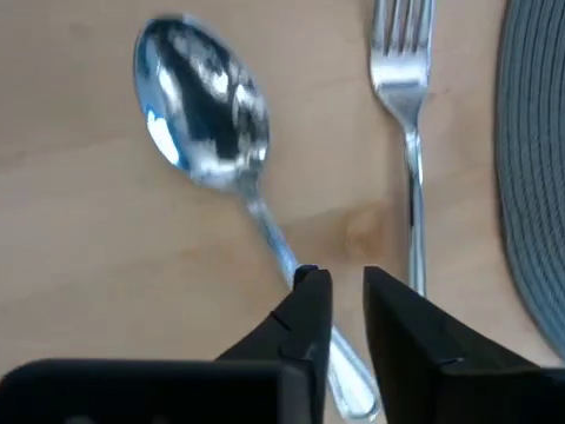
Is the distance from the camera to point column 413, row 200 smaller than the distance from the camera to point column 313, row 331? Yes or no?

no

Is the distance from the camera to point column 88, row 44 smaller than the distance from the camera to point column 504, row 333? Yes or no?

yes

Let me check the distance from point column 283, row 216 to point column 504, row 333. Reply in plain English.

Roughly 12.4 cm.

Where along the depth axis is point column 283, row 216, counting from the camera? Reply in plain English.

It's 15.8 cm away.

